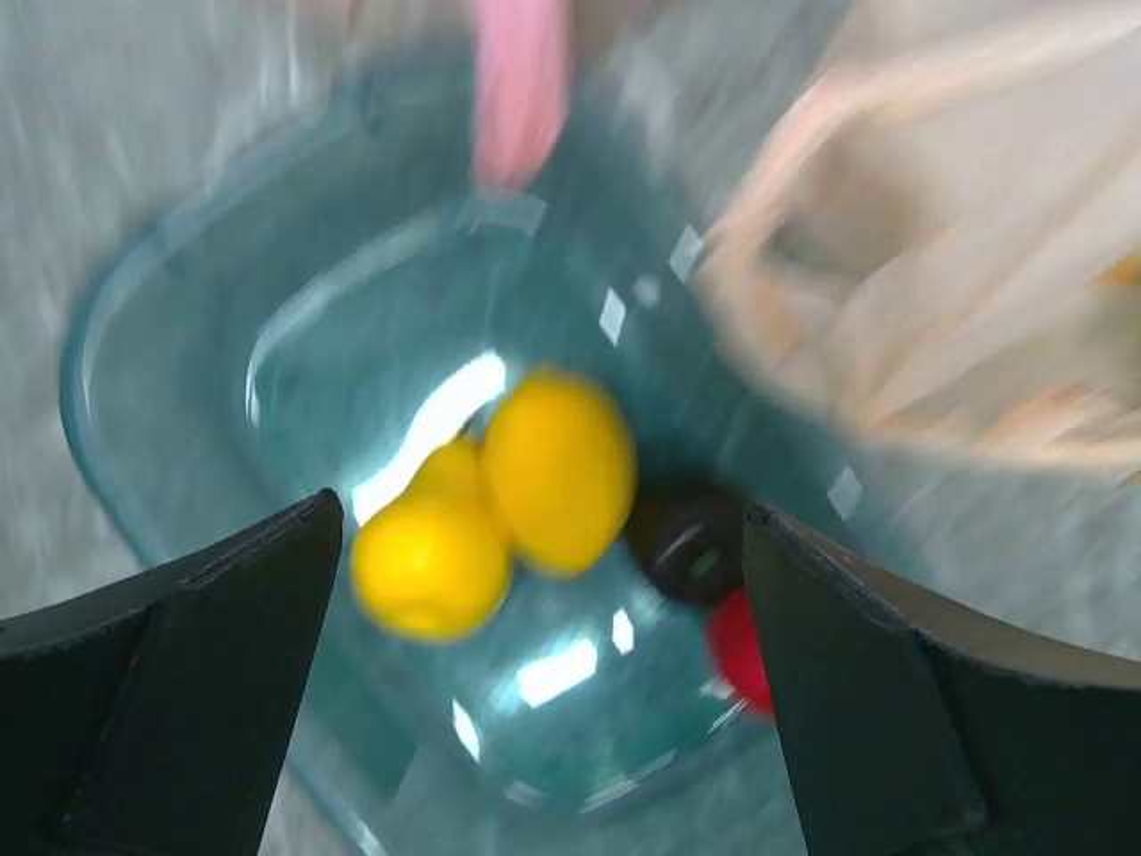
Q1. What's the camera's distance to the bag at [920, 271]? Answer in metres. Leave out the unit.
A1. 0.233

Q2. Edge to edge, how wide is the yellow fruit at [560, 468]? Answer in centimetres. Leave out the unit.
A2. 7.6

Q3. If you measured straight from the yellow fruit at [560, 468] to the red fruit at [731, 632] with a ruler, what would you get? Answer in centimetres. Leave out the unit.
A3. 10.6

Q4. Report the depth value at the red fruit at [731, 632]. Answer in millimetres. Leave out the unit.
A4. 309

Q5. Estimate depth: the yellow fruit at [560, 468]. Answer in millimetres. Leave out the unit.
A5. 303

